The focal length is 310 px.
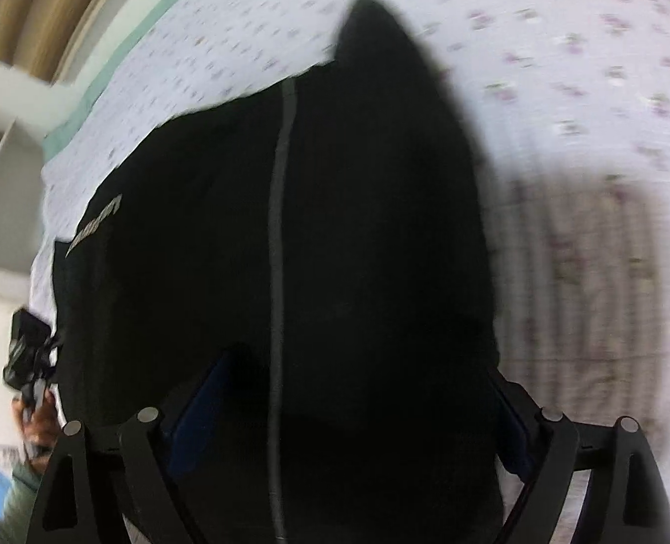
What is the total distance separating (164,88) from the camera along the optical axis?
0.980ft

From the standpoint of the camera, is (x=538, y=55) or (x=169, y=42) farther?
(x=169, y=42)

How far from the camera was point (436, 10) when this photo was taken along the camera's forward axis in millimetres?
111

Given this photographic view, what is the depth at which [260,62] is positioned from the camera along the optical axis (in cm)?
19.0

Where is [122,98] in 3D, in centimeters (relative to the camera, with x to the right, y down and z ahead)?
(-41.2, -32.6, 40.5)

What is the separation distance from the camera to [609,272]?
67 mm

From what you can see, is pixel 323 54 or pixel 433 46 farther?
pixel 323 54

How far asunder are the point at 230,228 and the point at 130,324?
7.3 cm

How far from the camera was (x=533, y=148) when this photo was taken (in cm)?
8.5

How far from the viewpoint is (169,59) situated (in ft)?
1.040

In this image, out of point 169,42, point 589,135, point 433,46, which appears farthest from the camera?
point 169,42

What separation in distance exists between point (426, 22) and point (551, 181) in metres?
0.109

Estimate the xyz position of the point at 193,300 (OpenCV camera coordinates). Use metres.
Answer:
(-0.060, 0.012, 0.119)

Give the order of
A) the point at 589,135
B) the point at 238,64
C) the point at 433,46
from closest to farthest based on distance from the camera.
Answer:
the point at 589,135, the point at 433,46, the point at 238,64

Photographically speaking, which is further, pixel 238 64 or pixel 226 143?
pixel 238 64

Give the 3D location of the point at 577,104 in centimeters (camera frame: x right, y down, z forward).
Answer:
(9.1, -6.3, 7.4)

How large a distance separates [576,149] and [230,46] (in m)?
0.299

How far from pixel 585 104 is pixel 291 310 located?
0.136 meters

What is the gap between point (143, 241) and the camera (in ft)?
0.453

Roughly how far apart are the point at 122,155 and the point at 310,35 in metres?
0.338

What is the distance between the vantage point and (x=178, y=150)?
14.8 cm

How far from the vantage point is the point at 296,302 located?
0.102 metres

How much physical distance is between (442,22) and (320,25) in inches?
3.65
